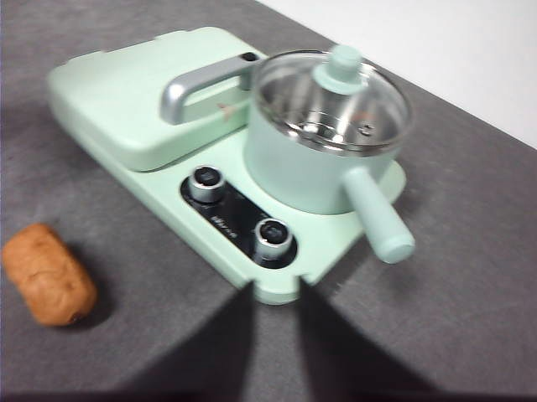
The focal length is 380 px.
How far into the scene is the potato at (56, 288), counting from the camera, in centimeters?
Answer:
28.6 cm
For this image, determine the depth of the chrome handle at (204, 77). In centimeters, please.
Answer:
37.0 cm
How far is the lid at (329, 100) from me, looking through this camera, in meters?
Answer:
0.355 m
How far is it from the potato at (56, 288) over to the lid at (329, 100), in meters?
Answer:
0.277 m
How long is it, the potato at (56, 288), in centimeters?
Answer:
8.8 cm
